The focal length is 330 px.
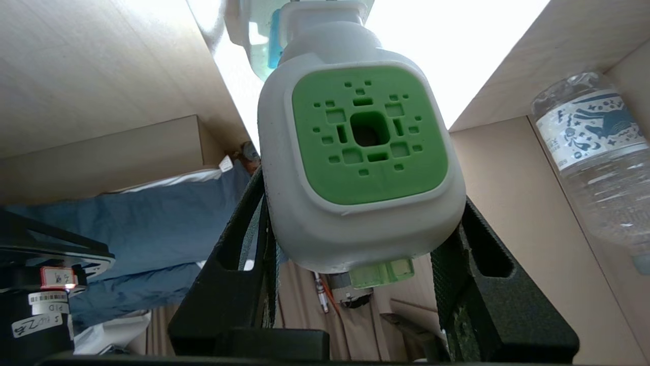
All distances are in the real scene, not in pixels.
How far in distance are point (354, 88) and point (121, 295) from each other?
208.8 centimetres

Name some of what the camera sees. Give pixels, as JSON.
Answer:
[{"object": "power strip", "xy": [369, 135]}]

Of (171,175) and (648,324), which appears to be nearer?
(648,324)

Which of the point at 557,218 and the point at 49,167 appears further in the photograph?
the point at 49,167

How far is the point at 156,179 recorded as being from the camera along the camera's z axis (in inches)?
57.39

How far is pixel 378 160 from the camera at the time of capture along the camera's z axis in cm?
7.7

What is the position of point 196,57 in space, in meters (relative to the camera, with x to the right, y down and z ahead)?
(-0.466, -0.472, 1.203)

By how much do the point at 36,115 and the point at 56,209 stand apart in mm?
383

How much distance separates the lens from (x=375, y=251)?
7.4cm

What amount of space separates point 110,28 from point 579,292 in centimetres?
129.2

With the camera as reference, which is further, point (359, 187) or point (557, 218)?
point (557, 218)

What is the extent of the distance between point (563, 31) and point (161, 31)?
3.774 ft

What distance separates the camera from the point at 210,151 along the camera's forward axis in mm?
1571

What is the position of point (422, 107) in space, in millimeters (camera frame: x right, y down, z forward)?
(25, -20, 81)

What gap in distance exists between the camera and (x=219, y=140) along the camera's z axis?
5.850ft

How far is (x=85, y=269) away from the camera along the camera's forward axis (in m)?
0.363

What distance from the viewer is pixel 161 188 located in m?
1.383

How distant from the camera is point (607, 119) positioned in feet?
0.996
